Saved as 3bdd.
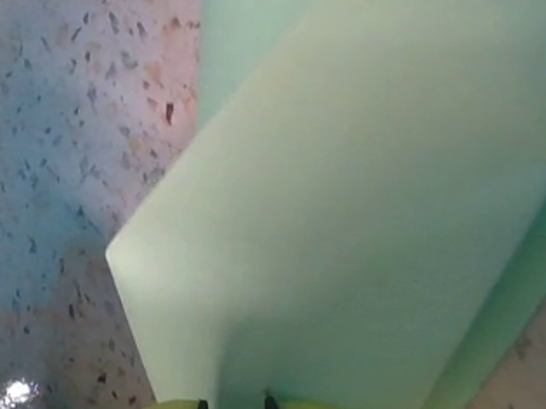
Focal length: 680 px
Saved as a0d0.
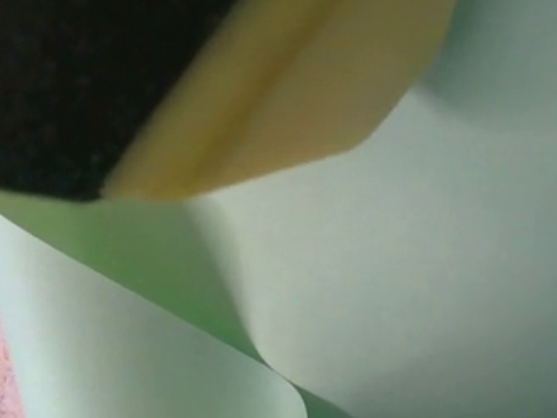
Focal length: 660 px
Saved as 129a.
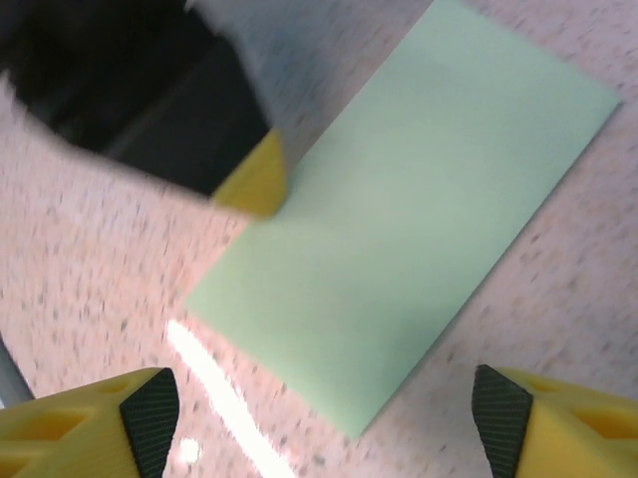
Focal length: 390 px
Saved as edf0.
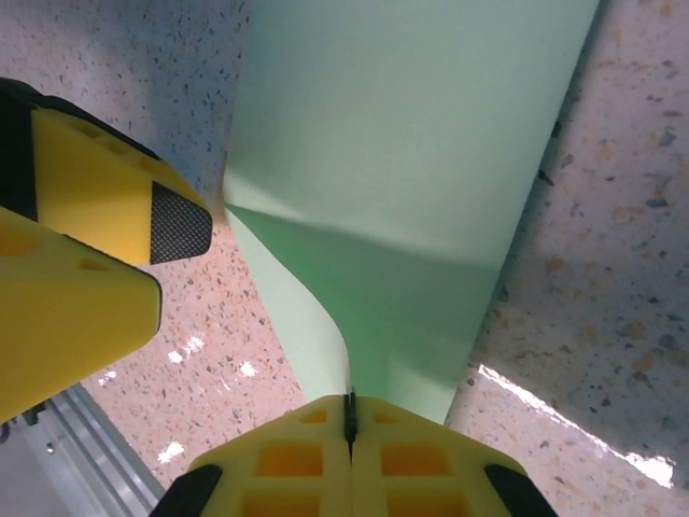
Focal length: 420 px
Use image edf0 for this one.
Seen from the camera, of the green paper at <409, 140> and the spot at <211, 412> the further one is the spot at <211, 412>.
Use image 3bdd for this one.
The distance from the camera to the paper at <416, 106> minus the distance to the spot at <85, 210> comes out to -4.9 centimeters.
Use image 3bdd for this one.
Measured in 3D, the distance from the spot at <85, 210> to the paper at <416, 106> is 7.5 centimeters.
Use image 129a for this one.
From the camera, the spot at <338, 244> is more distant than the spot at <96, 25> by 9.9 centimeters.
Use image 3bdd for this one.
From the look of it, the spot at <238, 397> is 10.2 centimeters from the camera.
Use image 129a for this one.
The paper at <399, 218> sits 18.9 centimeters from the camera.
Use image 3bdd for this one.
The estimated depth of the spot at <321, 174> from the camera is 9.1 centimeters.
